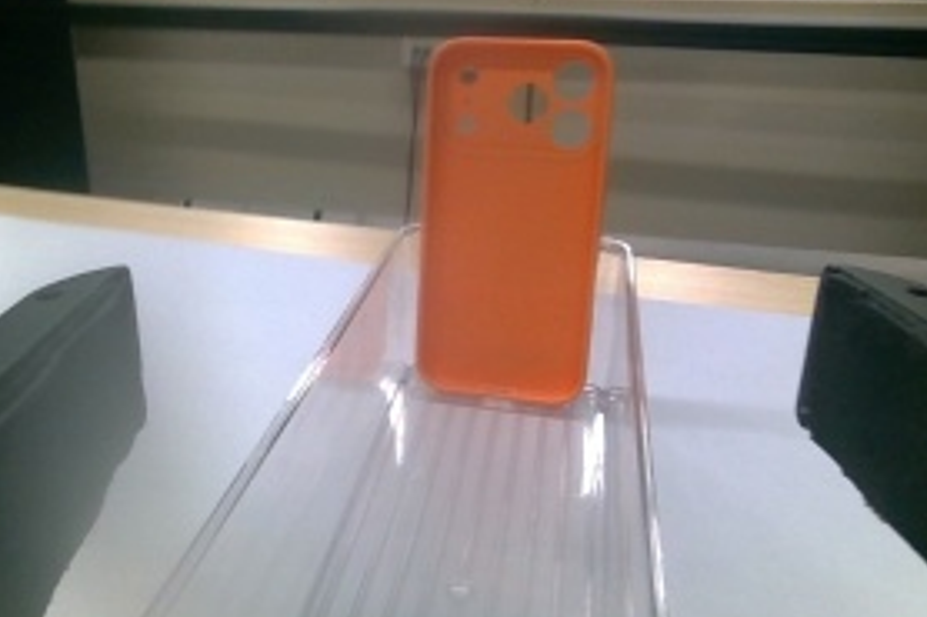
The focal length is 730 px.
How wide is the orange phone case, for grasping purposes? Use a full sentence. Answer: The estimated width of the orange phone case is 7.3 centimetres.
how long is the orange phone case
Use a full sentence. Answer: The true length of the orange phone case, not its pixel size, is 15.0 centimetres.
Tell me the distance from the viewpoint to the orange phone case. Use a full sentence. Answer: Relative to the camera, the orange phone case sits at a depth of 29.9 centimetres.
